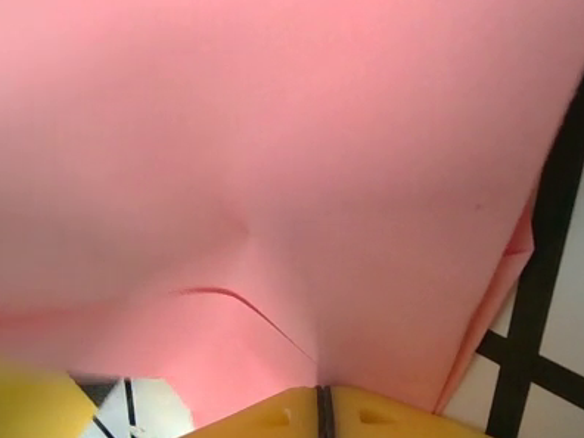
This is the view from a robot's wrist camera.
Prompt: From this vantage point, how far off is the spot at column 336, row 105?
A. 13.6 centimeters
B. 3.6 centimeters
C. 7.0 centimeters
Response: C

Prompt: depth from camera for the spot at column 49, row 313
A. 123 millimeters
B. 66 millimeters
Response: A

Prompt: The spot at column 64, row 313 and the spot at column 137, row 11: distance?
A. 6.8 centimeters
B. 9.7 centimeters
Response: A

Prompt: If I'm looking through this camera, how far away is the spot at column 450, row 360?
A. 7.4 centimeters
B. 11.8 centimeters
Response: A

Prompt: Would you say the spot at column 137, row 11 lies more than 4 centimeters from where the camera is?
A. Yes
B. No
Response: A

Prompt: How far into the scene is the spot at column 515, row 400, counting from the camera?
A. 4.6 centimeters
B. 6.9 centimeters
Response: B

